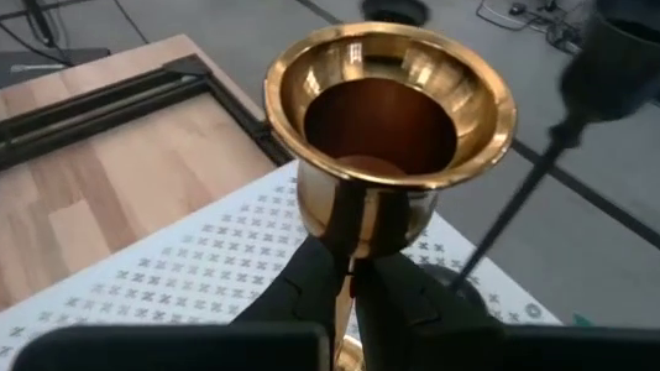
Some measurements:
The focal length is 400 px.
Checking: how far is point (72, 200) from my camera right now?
Looks like 47.5 centimetres.

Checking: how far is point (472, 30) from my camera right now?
Looks like 262.2 centimetres.

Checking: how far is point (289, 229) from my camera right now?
Looks like 29.7 centimetres.

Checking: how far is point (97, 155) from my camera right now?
Looks like 52.5 centimetres.

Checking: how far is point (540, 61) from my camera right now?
Looks like 244.4 centimetres.

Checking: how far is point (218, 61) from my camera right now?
Looks like 216.1 centimetres.

